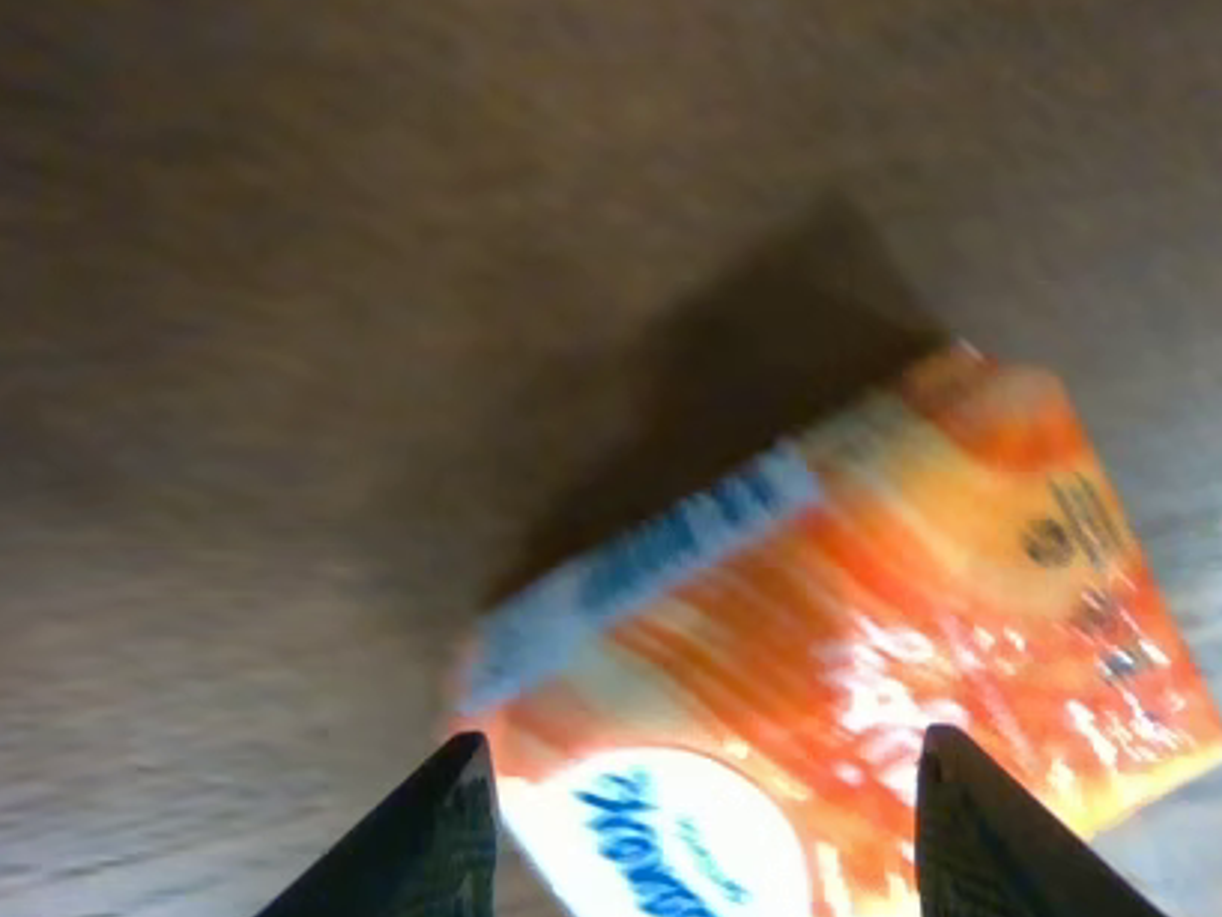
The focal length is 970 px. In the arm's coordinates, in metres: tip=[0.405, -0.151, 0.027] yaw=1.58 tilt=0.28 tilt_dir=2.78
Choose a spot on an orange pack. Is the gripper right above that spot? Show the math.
Orange pack: at (894, 586)
Where the gripper would land: (696, 742)
Offset right in the image ≈ 0.021 m
Offset up in the image ≈ 0.016 m
Image right, in the arm's axes = (cos(yaw), sin(yaw)) = (cos(1.58), sin(1.58)) = (-0.009, 1.000)
Image up, in the arm's axes = (-sin(yaw), cos(yaw)) = (-1.000, -0.009)
Move = offset right × image right + offset up × image up = 0.021 × (-0.009, 1.000) + 0.016 × (-1.000, -0.009) = (-0.016, 0.021) m
New position = tip + move = (0.405, -0.151) + (-0.016, 0.021) = (0.389, -0.130) m
Length of the move = √((-0.016)² + 0.021²) = 0.026 m
Lined up (within 0.02 m)? 0.026 ≥ 0.02, so no
